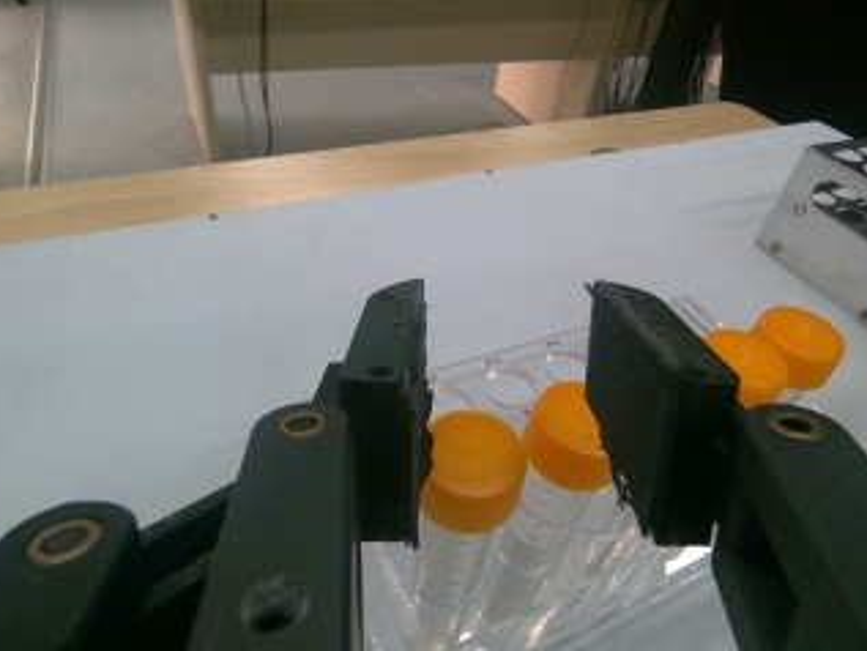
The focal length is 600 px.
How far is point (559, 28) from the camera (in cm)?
165.3
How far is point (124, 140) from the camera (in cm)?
178.3
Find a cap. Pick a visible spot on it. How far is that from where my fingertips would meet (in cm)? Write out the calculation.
Where the fingertips would meet: at (500, 333), depth ≈ 11.2 cm
Cap: at (471, 493), depth ≈ 10.4 cm
Ahead = object depth − fingertip depth = 10.4 − 11.2 = -0.8 cm
Right of the fingertips ≈ -0.6 cm
Down from the fingertips ≈ 2.8 cm
Straight-line distance = √(ahead² + right² + down²) = √((-0.8)² + (-0.6)² + 2.8²) = 3.0 cm
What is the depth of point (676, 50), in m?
1.420
